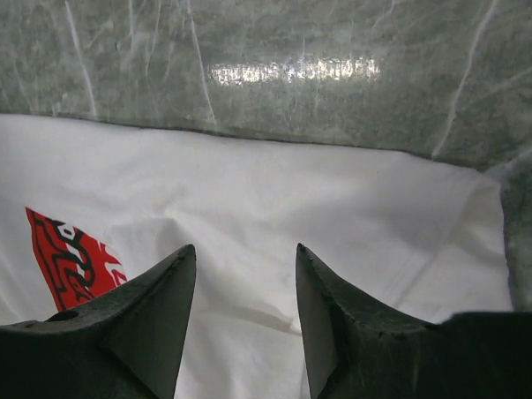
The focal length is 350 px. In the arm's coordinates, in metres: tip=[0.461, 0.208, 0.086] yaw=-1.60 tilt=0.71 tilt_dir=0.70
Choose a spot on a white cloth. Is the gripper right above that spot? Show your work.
White cloth: pixel (407, 227)
Where the gripper would land: (306, 206)
Error right in the image ≈ 0.055 m
Error up in the image ≈ -0.001 m
Image right, in the arm's axes = (cos(yaw), sin(yaw)) = (cos(-1.60), sin(-1.60)) = (-0.029, -1.000)
Image up, in the arm's axes = (-sin(yaw), cos(yaw)) = (1.000, -0.029)
Move = error right * image right + error up * image up = 0.055 * (-0.029, -1.000) + (-0.001) * (1.000, -0.029) = (-0.003, -0.055) m
Target = tip + move = (0.461, 0.208) + (-0.003, -0.055) = (0.458, 0.153) m
Distance to move = sqrt((-0.003)^2 + (-0.055)^2) = 0.055 m
Lined up (within 0.02 m)? 0.055 >= 0.02, so no
